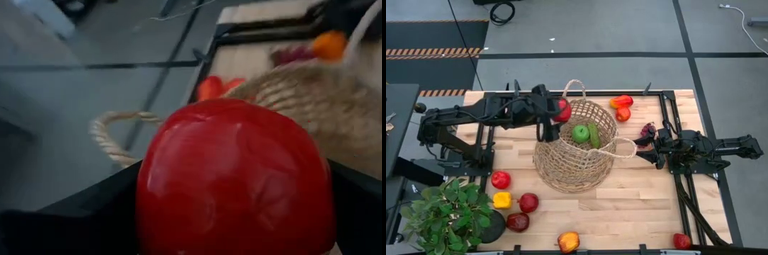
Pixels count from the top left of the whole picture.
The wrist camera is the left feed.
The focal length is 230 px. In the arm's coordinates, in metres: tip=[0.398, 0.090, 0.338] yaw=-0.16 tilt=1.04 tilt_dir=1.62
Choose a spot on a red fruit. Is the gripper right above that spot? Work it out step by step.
Red fruit: pixel (233, 175)
Spot straight below the gripper: (239, 168)
Offset right in the image ≈ 0.007 m (measured in the arm's xy plane; from this camera angle, the point appears left of the landing spot)
Offset up in the image ≈ -0.021 m
Image right, in the arm's axes = (cos(yaw), sin(yaw)) = (cos(-0.16), sin(-0.16)) = (0.987, -0.159)
Image up, in the arm's axes = (-sin(yaw), cos(yaw)) = (0.159, 0.987)
Move = offset right × image right + offset up × image up = 0.007 × (0.987, -0.159) + (-0.021) × (0.159, 0.987) = (0.004, -0.022) m
Target = tip + move = (0.398, 0.090) + (0.004, -0.022) = (0.402, 0.068) m
Distance to move = √(0.004² + (-0.022)²) = 0.022 m
Lined up (within 0.02 m)? 0.022 ≥ 0.02, so no
